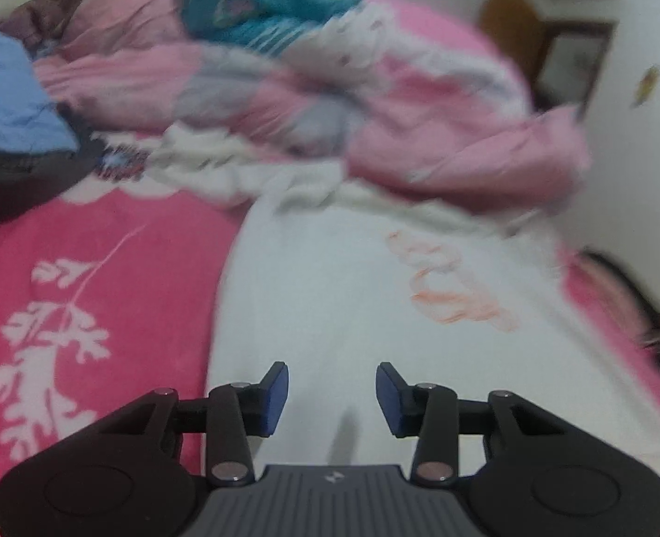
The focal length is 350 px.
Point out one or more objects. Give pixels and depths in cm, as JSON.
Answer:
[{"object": "white fleecy garment", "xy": [339, 296], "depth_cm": 28.4}, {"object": "pink-and-grey patchwork quilt", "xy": [283, 91], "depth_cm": 64.3}, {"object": "bright pink bedspread", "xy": [96, 249], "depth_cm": 22.5}]

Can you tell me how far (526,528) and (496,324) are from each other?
0.33 m

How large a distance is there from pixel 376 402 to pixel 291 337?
69mm

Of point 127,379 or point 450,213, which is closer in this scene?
point 127,379

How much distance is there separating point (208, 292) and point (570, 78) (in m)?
3.15

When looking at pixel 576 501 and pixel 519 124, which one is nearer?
pixel 576 501

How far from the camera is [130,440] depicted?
0.209ft

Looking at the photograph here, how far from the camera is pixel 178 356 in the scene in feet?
0.59

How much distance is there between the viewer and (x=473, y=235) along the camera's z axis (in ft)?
1.82

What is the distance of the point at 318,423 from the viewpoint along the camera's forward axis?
0.578 feet

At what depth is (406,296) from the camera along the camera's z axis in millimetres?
322

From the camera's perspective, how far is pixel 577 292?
1.956 ft

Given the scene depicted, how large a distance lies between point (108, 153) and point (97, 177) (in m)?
0.09

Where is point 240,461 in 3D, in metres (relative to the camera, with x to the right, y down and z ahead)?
(-0.019, 0.040, 0.063)

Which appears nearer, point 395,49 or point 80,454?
point 80,454

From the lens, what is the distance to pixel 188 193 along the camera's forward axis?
365mm

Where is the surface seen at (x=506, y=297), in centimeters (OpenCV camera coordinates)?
(22.6, 3.5, 40.4)

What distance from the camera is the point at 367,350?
0.24m
